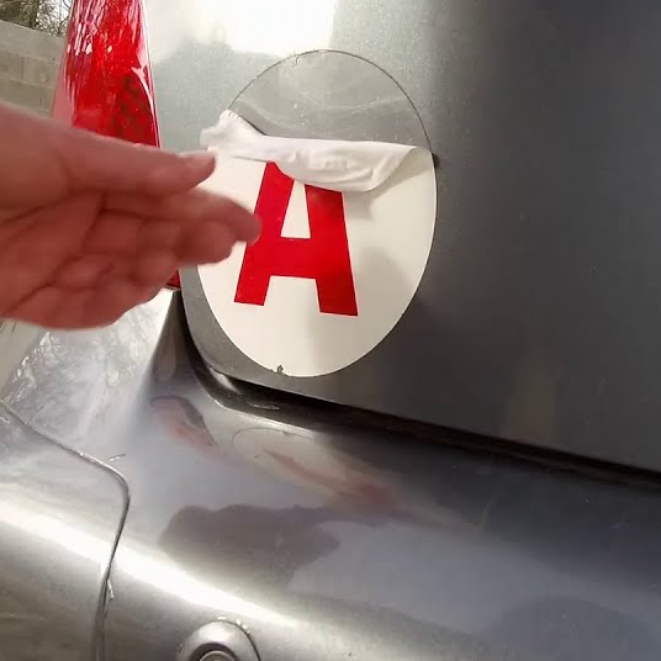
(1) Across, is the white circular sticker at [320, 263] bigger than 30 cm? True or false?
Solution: false
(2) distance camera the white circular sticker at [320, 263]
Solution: 65.6 cm
